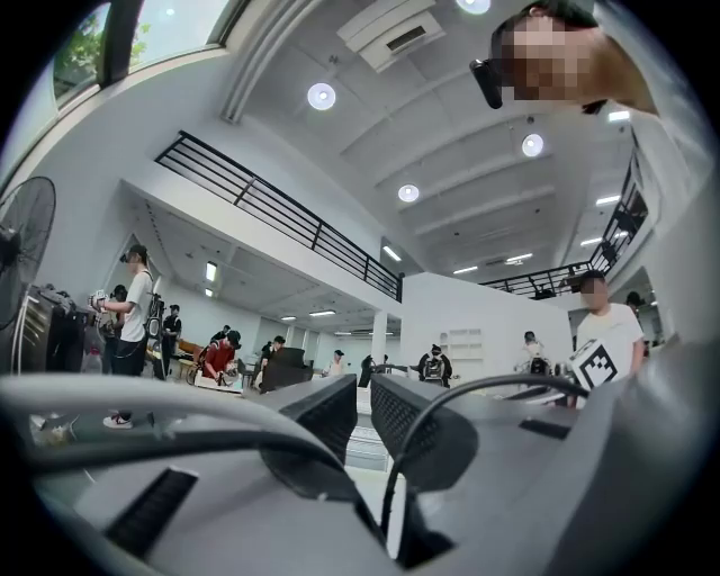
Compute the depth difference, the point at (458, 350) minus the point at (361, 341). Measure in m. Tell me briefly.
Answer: Just about -4.27 m.
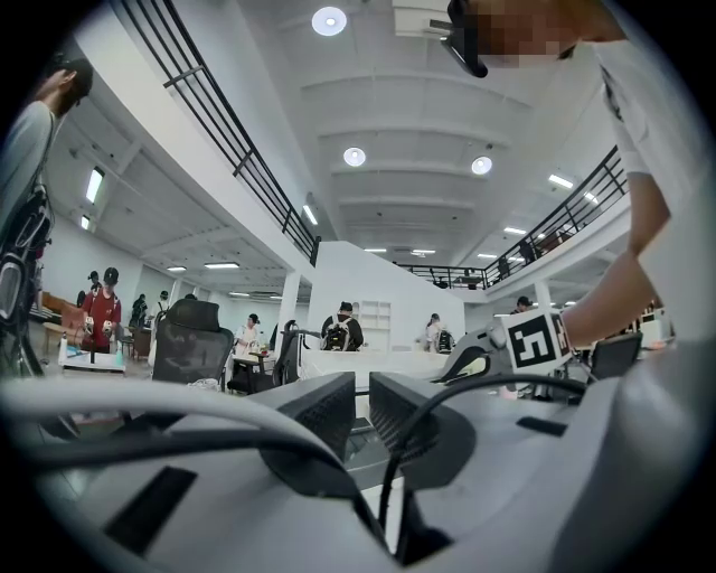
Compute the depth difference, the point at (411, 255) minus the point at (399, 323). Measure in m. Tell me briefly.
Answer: Just about 4.94 m.
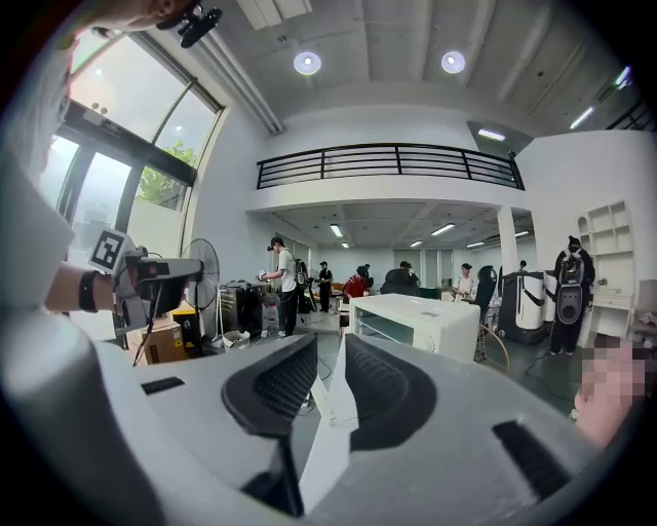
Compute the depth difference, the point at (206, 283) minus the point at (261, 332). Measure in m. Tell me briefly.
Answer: Just about -0.96 m.
